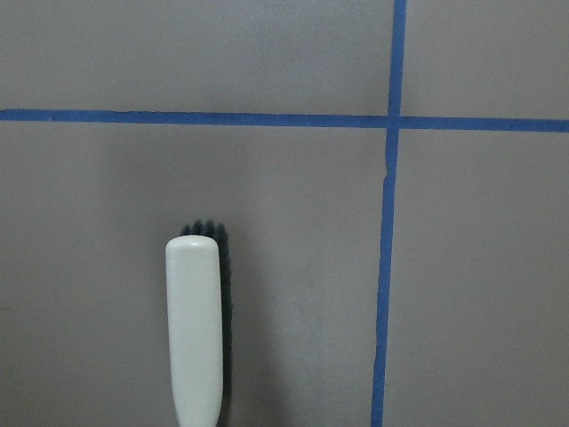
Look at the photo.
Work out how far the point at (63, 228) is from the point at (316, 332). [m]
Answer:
Just about 0.237m.
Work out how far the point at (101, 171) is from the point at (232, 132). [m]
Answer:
Just about 0.117m.
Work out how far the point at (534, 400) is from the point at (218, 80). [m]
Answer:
Just about 0.386m.
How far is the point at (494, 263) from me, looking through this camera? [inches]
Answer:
Its depth is about 13.6in.
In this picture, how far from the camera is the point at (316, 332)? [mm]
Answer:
Its depth is about 358mm.
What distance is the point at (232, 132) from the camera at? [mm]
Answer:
343mm or so.
